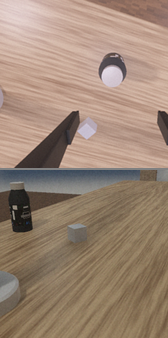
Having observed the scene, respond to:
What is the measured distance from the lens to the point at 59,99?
376 mm

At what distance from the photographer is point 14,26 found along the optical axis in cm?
34.6

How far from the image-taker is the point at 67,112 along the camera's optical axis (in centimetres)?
38.2

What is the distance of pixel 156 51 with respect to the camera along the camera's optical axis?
0.308 metres

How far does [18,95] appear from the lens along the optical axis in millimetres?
389

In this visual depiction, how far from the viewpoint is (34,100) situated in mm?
387

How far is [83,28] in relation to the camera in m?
0.322

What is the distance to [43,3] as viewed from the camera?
0.323 meters

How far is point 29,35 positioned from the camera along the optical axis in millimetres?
345

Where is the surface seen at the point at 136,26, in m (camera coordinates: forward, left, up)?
(0.302, -0.099, 0.109)
